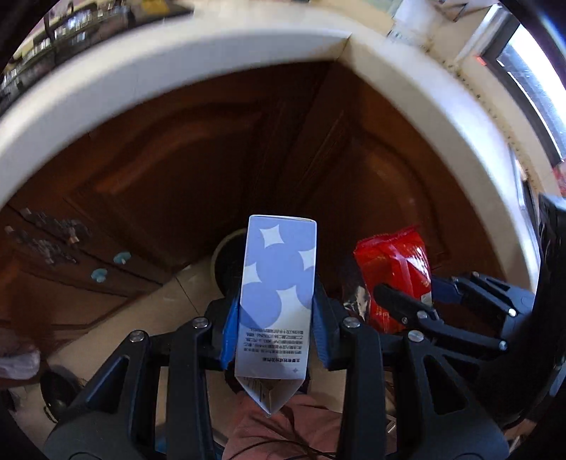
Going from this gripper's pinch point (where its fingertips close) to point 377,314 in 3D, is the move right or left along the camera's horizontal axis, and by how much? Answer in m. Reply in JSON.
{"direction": "right", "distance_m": 0.072}

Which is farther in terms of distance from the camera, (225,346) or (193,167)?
(193,167)

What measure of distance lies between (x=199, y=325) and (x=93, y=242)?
0.279m

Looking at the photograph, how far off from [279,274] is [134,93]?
158 mm

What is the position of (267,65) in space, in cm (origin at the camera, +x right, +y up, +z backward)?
(-1.0, 15.1, -16.8)

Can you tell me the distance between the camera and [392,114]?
195 millimetres

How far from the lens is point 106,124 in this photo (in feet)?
0.381

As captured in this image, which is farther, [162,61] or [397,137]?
[397,137]

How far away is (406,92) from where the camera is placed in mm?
166

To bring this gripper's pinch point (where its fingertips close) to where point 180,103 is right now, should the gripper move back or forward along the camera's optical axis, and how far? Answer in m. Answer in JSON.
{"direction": "forward", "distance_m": 0.024}

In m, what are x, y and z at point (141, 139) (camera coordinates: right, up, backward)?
(-0.124, 0.078, -0.160)

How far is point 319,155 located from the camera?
13.66 inches

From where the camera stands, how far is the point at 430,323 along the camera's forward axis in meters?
0.083

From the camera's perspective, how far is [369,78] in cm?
18.9

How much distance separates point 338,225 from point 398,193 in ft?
0.571

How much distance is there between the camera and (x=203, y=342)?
6.6 cm

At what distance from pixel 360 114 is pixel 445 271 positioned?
0.773ft

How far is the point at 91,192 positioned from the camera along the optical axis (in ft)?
0.528

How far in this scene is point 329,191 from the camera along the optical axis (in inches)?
14.91

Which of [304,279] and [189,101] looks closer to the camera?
[304,279]

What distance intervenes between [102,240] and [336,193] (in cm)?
38.4

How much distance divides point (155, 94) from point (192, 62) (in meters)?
0.037

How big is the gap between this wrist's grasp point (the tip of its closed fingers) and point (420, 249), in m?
0.108

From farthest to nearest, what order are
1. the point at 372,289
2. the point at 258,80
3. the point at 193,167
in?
the point at 193,167
the point at 258,80
the point at 372,289

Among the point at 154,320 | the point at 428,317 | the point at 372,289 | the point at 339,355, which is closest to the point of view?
the point at 339,355

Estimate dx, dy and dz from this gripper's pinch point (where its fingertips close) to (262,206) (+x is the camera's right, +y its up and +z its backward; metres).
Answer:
(-0.045, 0.089, -0.511)

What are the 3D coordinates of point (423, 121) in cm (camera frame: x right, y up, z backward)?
(14.9, 10.6, -16.7)
